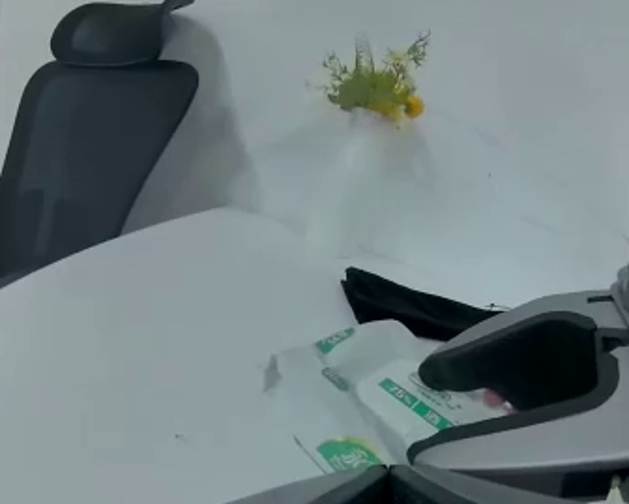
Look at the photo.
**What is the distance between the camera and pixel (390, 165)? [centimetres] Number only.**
56.5

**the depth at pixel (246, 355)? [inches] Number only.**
8.2

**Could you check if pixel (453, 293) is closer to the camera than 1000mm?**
Yes

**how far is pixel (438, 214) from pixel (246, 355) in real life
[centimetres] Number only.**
49.8

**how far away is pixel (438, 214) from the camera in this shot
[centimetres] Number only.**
56.3

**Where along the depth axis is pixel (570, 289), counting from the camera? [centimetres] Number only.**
51.8

